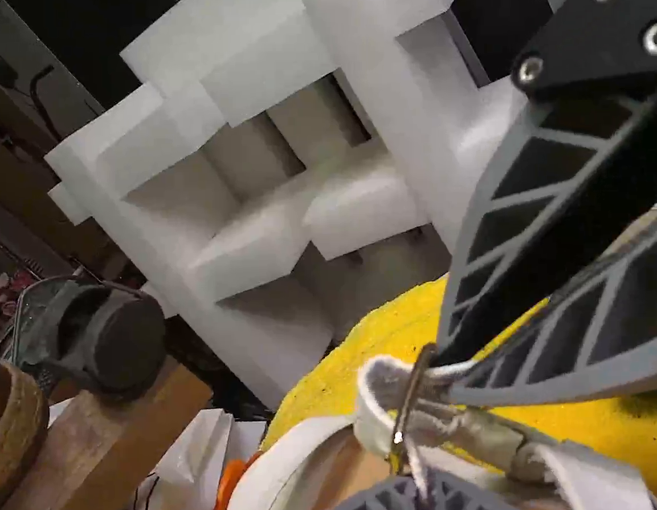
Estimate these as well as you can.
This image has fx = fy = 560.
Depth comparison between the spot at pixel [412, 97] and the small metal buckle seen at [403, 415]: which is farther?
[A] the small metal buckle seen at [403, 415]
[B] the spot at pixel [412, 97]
[B]
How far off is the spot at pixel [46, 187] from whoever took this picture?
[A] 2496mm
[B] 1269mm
[A]
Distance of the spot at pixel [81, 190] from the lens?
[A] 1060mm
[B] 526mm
[A]
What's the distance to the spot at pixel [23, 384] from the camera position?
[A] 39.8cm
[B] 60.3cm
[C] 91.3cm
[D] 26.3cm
[D]
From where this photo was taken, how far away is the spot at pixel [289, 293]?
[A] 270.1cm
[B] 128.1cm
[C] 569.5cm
[B]
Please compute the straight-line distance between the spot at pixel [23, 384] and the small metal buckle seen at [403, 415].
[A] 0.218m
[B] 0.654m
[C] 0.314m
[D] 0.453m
[A]
